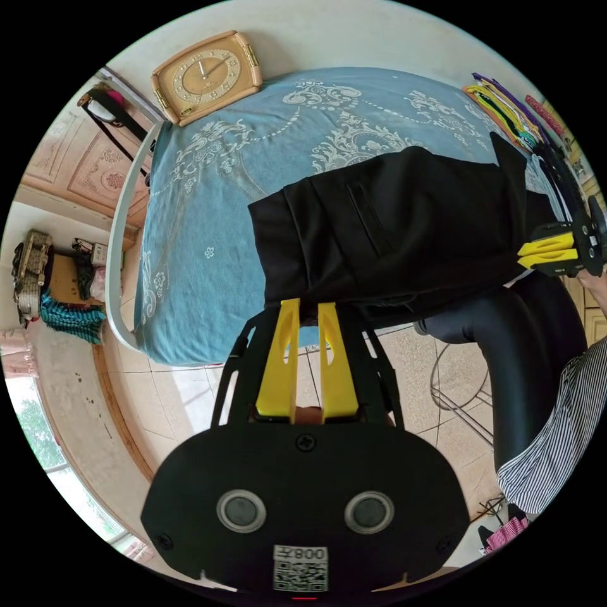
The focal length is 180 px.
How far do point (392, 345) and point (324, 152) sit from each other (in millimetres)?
1244

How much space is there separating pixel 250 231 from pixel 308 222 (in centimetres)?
19.6

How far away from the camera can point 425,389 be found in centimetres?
114.1

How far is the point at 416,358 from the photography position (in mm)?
1171

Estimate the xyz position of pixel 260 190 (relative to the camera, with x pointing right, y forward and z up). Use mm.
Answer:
(-136, 457, 354)

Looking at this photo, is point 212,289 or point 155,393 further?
point 155,393

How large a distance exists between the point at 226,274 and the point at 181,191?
1.504 feet

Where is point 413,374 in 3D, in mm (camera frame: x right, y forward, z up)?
(832, 1170, -509)

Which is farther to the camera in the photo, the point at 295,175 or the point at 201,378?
the point at 201,378

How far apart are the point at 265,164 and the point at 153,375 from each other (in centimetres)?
236.4

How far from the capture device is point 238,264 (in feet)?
1.486

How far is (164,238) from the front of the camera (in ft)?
1.643

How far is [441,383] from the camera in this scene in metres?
1.111

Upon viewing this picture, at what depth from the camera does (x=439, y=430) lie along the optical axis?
109.0 centimetres

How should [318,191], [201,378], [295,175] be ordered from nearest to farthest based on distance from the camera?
1. [318,191]
2. [295,175]
3. [201,378]

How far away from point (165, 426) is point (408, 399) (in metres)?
2.753

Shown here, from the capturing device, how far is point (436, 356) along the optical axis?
1.133 metres

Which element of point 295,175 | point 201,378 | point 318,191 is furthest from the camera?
point 201,378

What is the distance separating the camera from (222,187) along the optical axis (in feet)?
1.566

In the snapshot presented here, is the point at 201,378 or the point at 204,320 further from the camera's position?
the point at 201,378

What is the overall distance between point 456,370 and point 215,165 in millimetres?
1973

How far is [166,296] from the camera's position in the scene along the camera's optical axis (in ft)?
1.580

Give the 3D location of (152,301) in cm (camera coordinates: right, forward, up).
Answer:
(-53.8, 48.8, 2.3)
